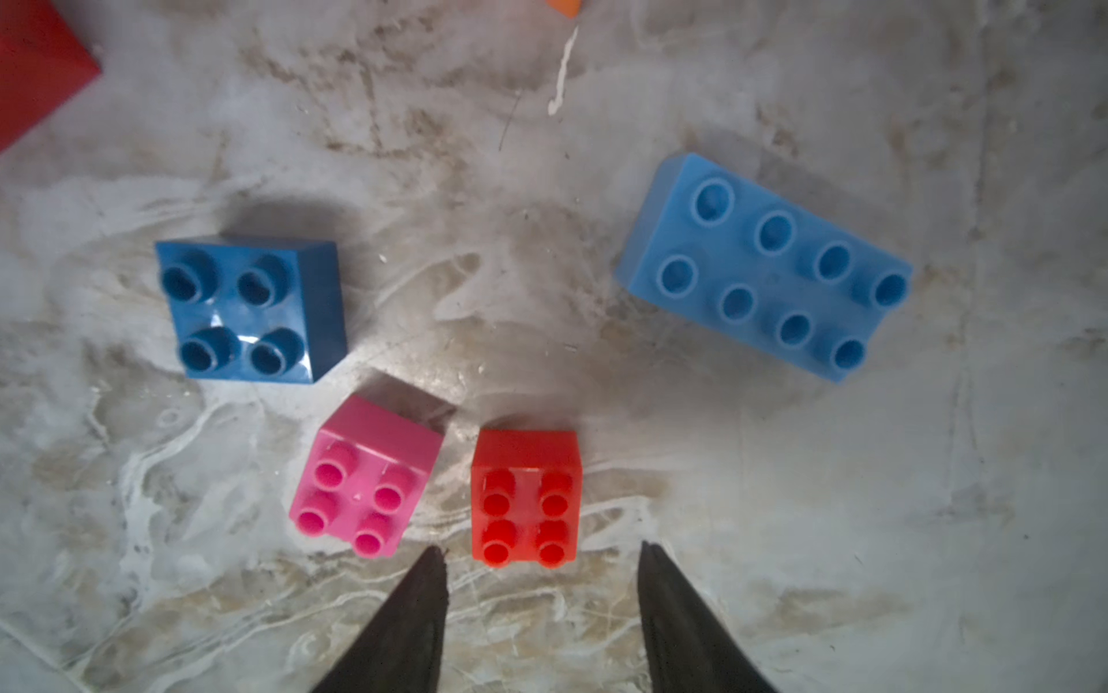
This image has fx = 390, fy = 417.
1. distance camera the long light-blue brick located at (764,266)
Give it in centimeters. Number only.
9.4
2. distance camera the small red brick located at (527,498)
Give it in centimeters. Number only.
11.2
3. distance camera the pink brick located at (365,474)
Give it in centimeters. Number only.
10.8
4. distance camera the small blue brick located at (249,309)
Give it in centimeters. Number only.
9.3
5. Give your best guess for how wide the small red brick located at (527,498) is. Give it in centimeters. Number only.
3.1
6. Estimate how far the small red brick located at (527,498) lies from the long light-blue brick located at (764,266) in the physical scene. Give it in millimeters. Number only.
85
